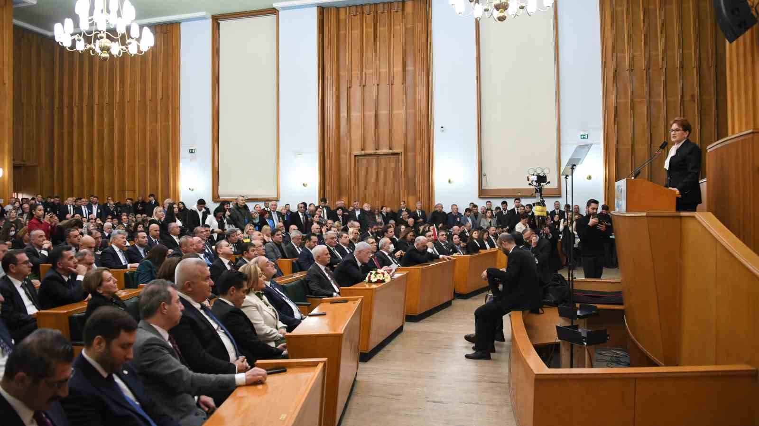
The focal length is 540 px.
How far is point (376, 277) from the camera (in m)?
5.617
